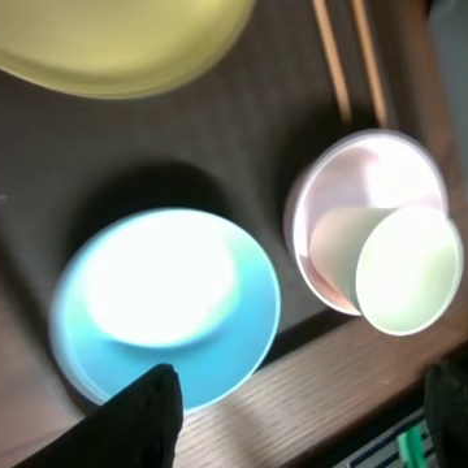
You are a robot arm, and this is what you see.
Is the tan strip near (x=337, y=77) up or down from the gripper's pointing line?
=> up
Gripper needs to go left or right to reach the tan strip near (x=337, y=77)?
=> right
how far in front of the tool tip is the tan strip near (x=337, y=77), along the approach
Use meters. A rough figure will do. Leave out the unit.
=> 0.25
